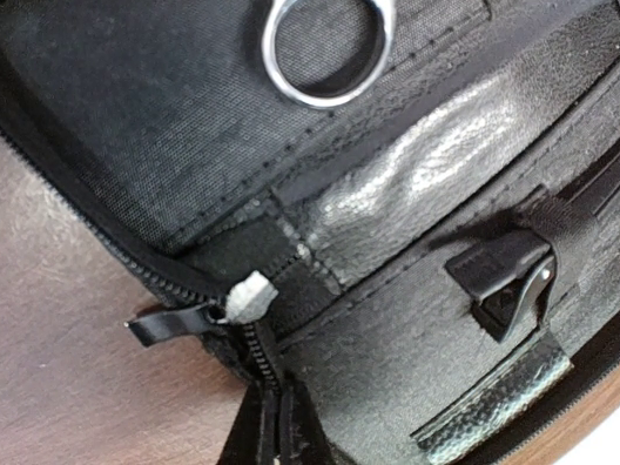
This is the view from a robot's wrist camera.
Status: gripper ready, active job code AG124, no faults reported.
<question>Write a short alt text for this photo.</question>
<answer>Close-up of an open black zippered case with a silver ring resting on its fabric lining.</answer>
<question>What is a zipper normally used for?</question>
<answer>Fastening and opening things</answer>
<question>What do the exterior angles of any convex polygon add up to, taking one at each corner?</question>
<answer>They always add up to 360 degrees.</answer>
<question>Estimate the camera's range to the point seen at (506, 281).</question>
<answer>77 mm</answer>
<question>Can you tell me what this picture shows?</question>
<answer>It shows an open black case with a zipper, a shiny metal ring and a black buckle-like fitting, lying on a brownish surface.</answer>
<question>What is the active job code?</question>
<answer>AG124</answer>
